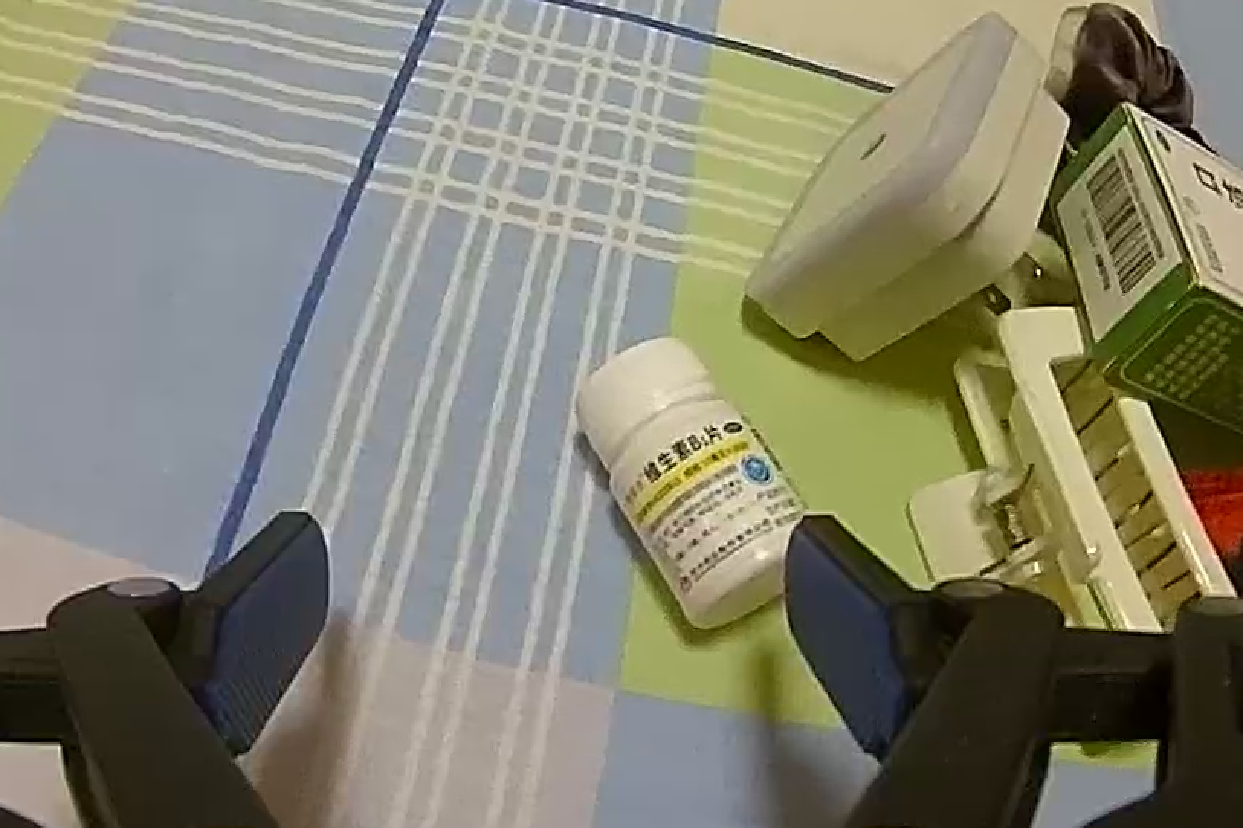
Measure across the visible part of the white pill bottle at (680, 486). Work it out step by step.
True size ≈ 2.7 cm
Endpoints: (625, 520), (761, 438)
Size in the image = √((761 - 625)² + (520 - 438)²) = 159 px
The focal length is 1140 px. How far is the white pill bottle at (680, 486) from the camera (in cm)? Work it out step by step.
Depth = focal length × true size / size in the image = 1140 × 2.7 / 159 = 19.4 cm
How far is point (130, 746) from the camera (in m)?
0.07
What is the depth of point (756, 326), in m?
0.24
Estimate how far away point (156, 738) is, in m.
0.07
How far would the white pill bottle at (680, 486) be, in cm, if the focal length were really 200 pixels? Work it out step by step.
Depth = focal length × true size / size in the image = 200 × 2.7 / 159 = 3.4 cm
